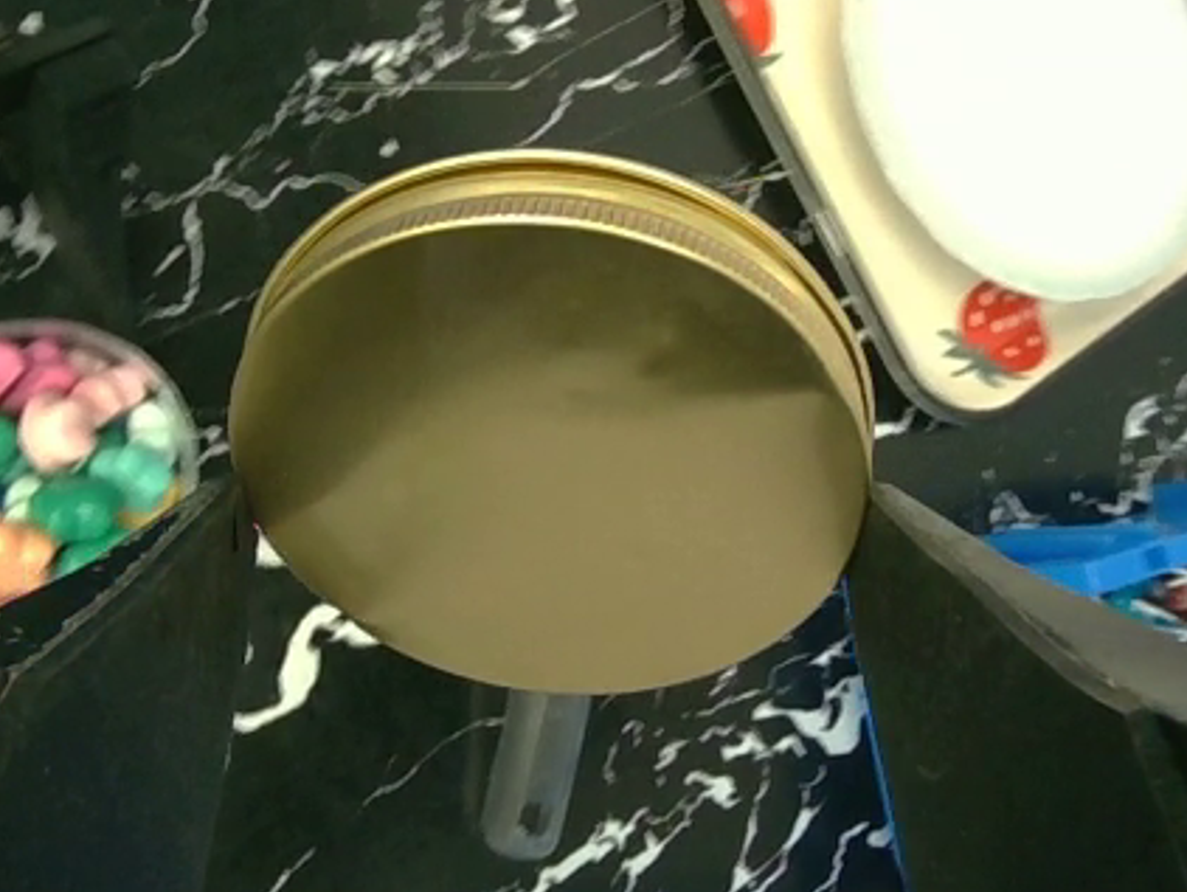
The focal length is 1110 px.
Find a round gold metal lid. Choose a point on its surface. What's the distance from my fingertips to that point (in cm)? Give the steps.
Where the fingertips would meet: at (554, 505), depth ≈ 14.9 cm
Round gold metal lid: at (552, 406), depth ≈ 13.0 cm
Forward = object depth - fingertip depth = 13.0 - 14.9 = -1.9 cm
Right of the fingertips ≈ 0.0 cm
Down from the fingertips ≈ -1.4 cm
Total distance = sqrt(forward^2 + right^2 + down^2) = sqrt((-1.9)^2 + 0.0^2 + (-1.4)^2) = 2.4 cm
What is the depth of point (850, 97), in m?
0.482
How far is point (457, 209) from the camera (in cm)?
12.0
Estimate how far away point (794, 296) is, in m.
0.126
